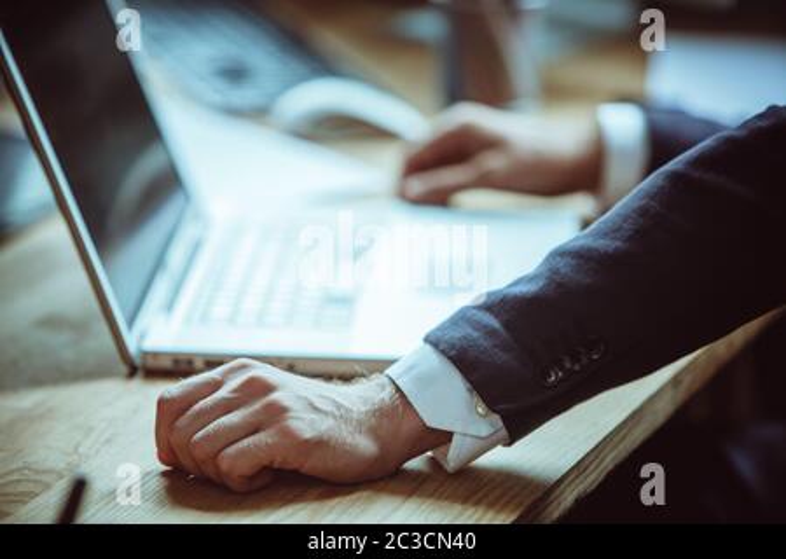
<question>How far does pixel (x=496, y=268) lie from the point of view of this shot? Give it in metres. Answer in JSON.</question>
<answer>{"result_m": 1.106}</answer>
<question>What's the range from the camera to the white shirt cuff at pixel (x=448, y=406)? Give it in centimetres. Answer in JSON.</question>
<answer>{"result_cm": 88.7}</answer>
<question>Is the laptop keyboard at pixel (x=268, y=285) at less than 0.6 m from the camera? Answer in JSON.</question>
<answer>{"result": false}</answer>
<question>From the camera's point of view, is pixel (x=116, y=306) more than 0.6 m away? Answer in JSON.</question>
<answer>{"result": true}</answer>
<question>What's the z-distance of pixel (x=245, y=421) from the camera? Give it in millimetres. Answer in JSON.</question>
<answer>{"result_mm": 865}</answer>
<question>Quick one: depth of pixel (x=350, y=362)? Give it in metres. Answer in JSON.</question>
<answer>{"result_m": 0.982}</answer>
